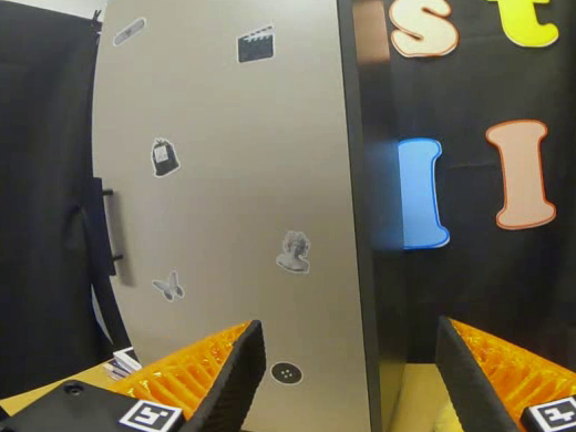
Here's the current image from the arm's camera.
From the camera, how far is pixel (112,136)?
48.1 cm
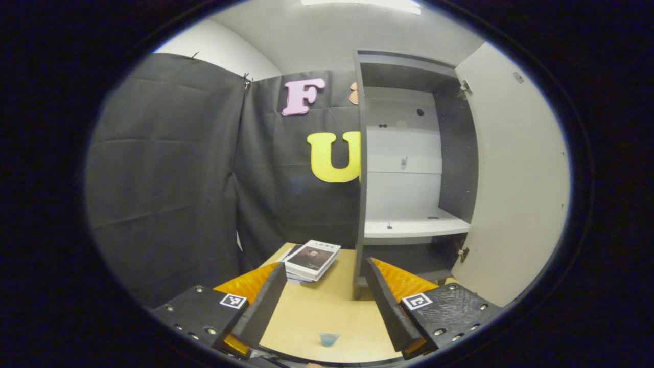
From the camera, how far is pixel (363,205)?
38.4 cm
